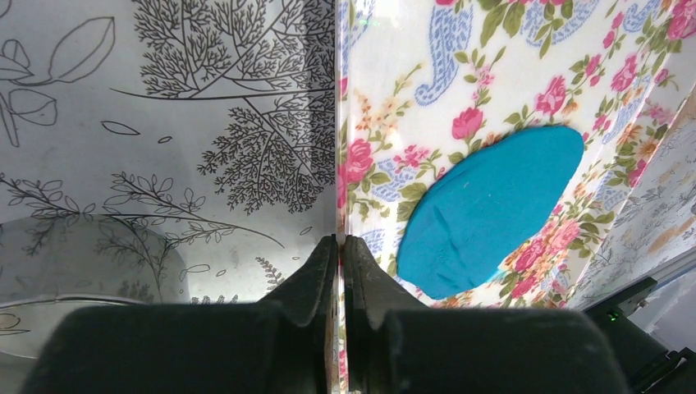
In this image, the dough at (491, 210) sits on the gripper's right.
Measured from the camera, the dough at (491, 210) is 18.7 cm away.
